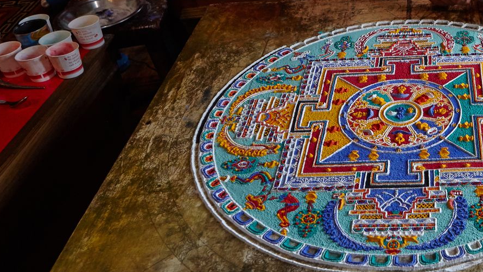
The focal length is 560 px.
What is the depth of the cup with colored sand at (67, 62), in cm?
185.8
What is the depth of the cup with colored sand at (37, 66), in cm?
183.9
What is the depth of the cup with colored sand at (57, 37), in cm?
196.7
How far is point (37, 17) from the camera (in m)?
2.107
